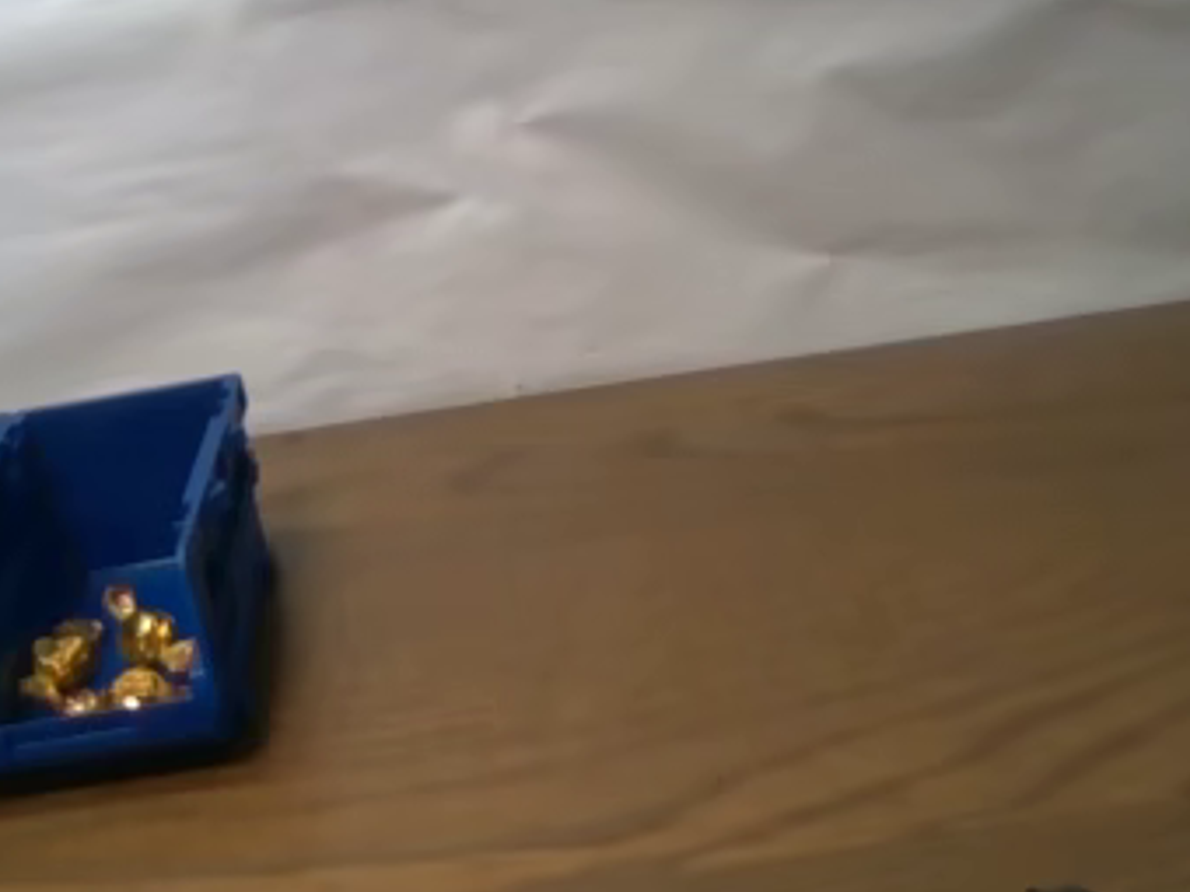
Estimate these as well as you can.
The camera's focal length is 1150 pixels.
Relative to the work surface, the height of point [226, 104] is 17.1 centimetres.
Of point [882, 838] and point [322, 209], point [322, 209] is higher.
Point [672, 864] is 0.0 centimetres above the work surface.
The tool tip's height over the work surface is 17.1 centimetres.
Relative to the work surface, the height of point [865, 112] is 12.3 centimetres.
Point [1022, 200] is 6.8 centimetres above the work surface.
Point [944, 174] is 8.8 centimetres above the work surface.
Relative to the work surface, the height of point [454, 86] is 16.4 centimetres.
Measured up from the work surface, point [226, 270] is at 9.4 centimetres.
